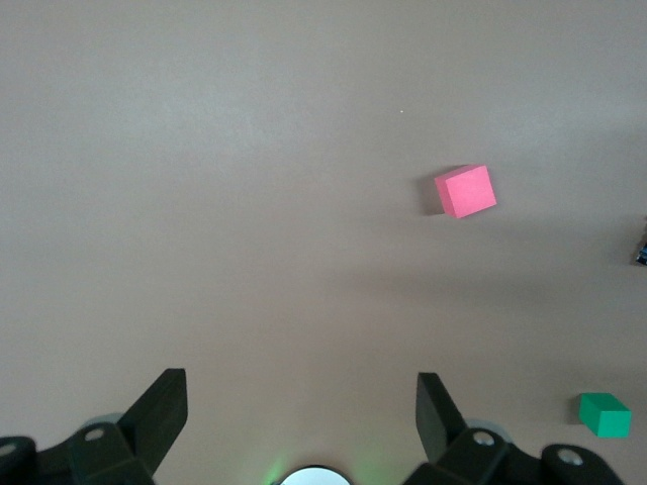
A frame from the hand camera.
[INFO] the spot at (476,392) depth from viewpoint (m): 0.681
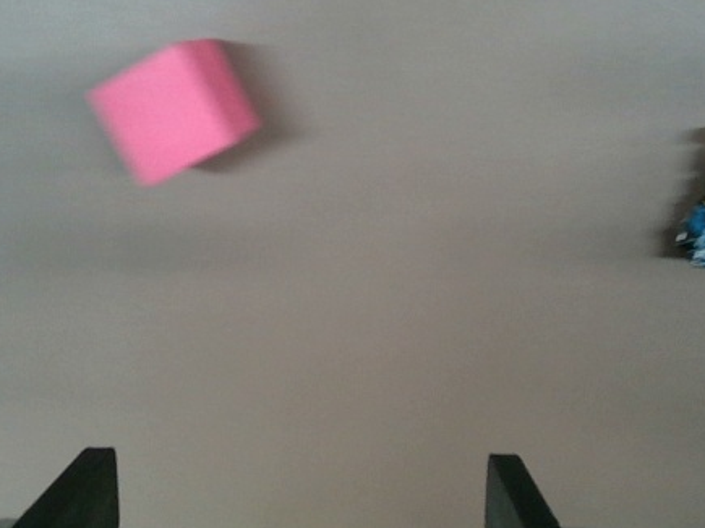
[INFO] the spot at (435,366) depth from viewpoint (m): 0.442
